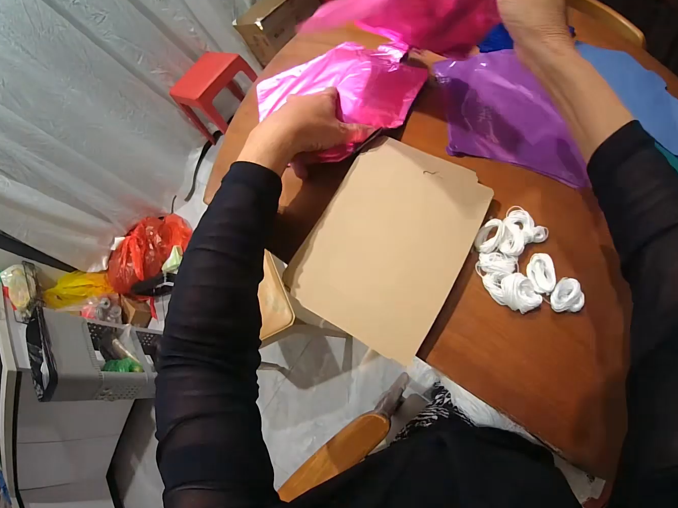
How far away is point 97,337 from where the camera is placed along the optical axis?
0.906 metres

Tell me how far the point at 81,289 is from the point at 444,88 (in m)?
1.616

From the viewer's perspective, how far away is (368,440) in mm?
387

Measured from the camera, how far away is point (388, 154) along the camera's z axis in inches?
12.16

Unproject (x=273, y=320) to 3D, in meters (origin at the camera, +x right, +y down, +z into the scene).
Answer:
(-0.145, 0.147, 0.668)

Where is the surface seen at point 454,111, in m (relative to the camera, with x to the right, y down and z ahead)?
(0.137, -0.171, 0.324)

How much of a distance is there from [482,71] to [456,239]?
0.852 ft

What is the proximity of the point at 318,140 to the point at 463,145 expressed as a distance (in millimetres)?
156

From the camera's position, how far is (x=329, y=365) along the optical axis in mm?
1086

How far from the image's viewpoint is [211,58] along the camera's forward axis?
45.34 inches

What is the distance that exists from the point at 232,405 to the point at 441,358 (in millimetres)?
188

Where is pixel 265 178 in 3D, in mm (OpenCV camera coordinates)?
(-62, -65, 255)

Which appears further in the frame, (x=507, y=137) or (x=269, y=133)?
(x=507, y=137)

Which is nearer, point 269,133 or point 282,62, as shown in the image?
point 269,133

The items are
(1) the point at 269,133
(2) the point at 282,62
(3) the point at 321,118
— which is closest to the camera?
(1) the point at 269,133

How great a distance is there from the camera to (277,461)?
39.88 inches

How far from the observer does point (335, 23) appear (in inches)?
10.56

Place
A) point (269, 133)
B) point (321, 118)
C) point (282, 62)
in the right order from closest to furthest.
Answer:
point (269, 133)
point (321, 118)
point (282, 62)

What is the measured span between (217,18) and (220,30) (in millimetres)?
80

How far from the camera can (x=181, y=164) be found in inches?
57.02

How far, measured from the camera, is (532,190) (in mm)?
279

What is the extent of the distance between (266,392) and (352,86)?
1.112m
